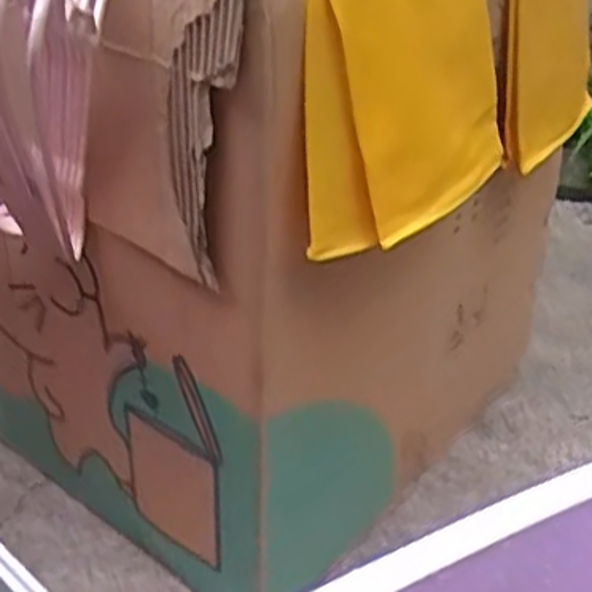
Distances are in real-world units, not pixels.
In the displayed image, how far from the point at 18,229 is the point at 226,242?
25.6 cm

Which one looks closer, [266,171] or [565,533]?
[565,533]

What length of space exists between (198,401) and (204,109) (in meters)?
0.313

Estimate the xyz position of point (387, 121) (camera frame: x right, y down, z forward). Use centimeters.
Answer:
(6.5, -12.3, 66.8)

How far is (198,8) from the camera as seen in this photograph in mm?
618

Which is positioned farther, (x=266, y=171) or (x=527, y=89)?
(x=527, y=89)

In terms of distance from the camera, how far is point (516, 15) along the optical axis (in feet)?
2.666

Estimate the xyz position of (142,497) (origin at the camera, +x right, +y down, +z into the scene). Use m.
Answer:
(-0.159, 0.208, 0.999)

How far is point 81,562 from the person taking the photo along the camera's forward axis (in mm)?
1118

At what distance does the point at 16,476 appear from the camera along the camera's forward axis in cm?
118.2

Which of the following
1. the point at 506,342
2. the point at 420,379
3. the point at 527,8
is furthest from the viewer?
the point at 506,342

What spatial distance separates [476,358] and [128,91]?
2.110 ft

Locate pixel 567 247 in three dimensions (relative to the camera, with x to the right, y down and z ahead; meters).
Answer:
(0.463, -0.083, 1.622)

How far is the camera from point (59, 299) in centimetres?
91.0

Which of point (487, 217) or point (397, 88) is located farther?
point (487, 217)

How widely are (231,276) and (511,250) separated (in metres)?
0.462

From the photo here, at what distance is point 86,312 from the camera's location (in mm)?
902

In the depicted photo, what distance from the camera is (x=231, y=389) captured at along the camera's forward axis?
82.1 centimetres

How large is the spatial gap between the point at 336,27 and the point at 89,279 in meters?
0.355

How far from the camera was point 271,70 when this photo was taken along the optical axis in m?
0.619

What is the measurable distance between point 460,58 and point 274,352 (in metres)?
0.276

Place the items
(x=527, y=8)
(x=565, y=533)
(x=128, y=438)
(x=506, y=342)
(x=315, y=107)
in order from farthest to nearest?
(x=506, y=342) → (x=128, y=438) → (x=527, y=8) → (x=315, y=107) → (x=565, y=533)

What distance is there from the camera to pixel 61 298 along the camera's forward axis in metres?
0.909
